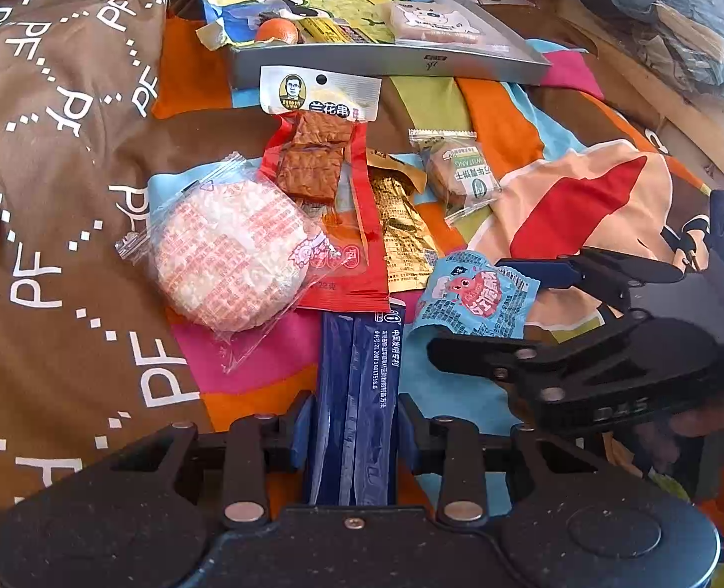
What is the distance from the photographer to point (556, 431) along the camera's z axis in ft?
0.361

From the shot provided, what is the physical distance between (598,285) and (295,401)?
180mm

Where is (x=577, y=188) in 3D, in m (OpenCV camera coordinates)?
(0.194, -0.098, 0.287)

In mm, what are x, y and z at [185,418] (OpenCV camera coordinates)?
(-65, 45, 120)

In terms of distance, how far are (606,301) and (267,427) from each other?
0.192 m

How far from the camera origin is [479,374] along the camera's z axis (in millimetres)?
154

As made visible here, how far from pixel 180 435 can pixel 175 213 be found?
11.3 centimetres

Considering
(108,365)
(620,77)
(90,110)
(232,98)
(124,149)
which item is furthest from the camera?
(620,77)

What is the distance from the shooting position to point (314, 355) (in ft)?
0.546

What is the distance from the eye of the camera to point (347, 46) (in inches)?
8.84

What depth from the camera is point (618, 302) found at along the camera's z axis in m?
0.173

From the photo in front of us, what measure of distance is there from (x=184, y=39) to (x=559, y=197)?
0.353 m

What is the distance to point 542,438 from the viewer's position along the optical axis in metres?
0.084

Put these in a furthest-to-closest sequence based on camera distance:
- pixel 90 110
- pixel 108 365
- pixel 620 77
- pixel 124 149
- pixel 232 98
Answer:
1. pixel 620 77
2. pixel 232 98
3. pixel 124 149
4. pixel 90 110
5. pixel 108 365

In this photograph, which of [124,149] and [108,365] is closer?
[108,365]

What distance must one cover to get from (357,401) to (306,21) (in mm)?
332

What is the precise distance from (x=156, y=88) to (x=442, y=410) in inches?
10.62

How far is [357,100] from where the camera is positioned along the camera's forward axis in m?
0.228

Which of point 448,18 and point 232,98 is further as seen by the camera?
point 448,18

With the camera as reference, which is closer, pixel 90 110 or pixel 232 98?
pixel 90 110

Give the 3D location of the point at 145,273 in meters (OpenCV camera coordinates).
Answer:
(-0.101, -0.011, 0.153)

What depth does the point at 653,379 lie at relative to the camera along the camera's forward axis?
0.316ft

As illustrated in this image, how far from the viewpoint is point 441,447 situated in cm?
9.6
